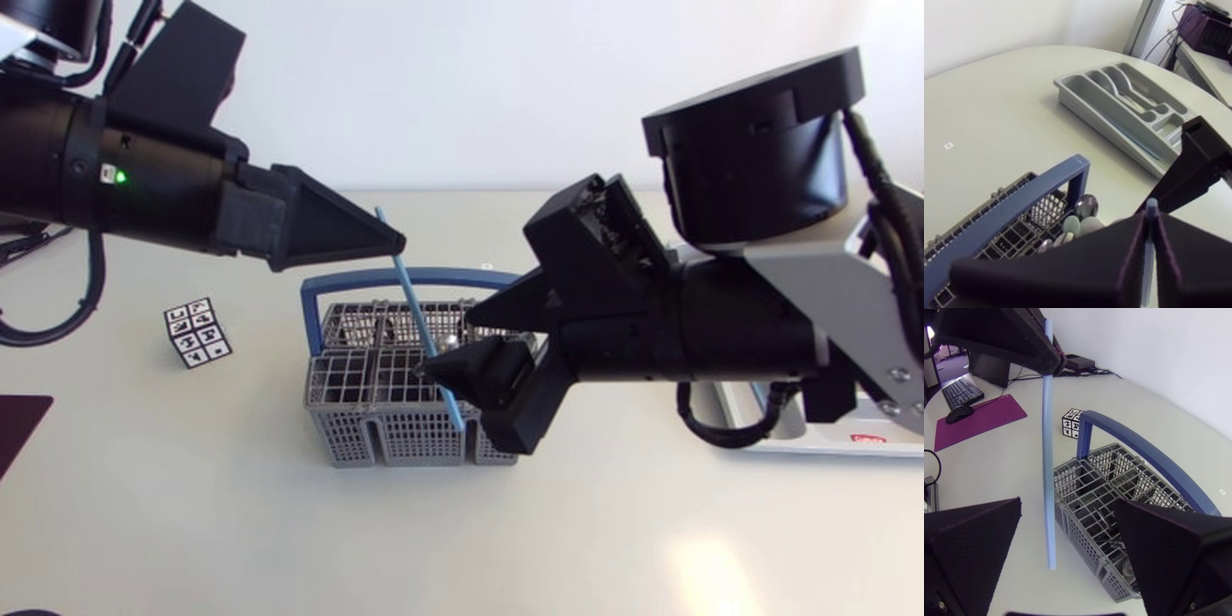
In this image, the depth of the basket at column 978, row 243 is roughly 18.4 centimeters.
The Euclidean distance from the basket at column 978, row 243 to point column 925, row 132 measures 44.4 centimeters.
Point column 1124, row 11 is at a depth of 119.2 centimeters.
For point column 930, row 109 versus point column 978, row 51, the deeper object is point column 978, row 51.
Of point column 1118, row 96 and point column 1106, row 1, the more remote from the camera is point column 1106, row 1.
The distance separating point column 930, row 109 and point column 1179, row 175 is roughly 58.9 centimeters.
Point column 1118, row 96 and point column 978, row 51 are 44.7 centimeters apart.
